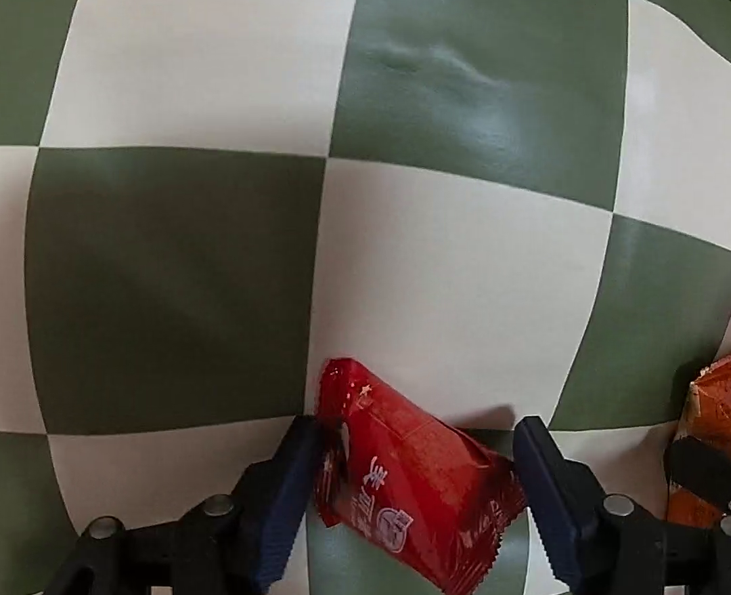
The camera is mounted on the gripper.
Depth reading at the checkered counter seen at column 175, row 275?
87 millimetres
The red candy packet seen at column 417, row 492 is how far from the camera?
88 millimetres
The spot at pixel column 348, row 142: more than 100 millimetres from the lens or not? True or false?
false
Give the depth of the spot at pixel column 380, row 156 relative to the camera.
89 millimetres
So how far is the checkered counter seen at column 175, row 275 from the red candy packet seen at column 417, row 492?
74 millimetres
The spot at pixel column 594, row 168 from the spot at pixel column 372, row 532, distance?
112 millimetres
